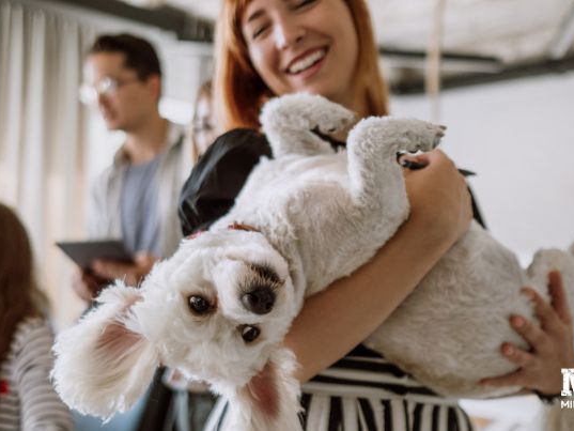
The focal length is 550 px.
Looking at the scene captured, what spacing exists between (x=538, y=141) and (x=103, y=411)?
12.4 ft

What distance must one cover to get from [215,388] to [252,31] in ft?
1.57

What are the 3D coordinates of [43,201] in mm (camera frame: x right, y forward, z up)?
(-1302, 2938, 74)

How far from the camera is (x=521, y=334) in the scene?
664 mm

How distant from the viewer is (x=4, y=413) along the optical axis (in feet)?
3.86

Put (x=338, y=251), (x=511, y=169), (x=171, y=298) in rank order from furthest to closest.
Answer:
(x=511, y=169) > (x=338, y=251) > (x=171, y=298)

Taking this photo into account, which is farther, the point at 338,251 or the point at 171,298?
the point at 338,251

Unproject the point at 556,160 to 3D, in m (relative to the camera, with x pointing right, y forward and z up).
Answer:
(1.72, 3.58, 0.35)

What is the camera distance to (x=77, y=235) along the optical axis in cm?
311

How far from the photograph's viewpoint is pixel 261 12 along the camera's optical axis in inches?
28.9

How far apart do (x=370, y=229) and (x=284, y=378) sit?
17 cm

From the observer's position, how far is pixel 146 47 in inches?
78.5

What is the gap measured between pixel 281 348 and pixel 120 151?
66.4 inches

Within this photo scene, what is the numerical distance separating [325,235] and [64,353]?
25 centimetres

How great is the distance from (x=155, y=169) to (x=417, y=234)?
1398 millimetres

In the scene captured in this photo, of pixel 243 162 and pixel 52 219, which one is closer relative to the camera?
pixel 243 162

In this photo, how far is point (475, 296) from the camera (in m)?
0.62

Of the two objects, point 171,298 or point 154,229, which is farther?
point 154,229

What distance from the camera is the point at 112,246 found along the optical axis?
1.33 m

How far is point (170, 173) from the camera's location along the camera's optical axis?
5.52 feet

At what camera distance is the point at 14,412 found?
118cm

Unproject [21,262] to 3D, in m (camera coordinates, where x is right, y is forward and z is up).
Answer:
(-0.66, 1.37, -0.12)

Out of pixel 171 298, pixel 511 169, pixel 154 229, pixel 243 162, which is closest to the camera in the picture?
pixel 171 298
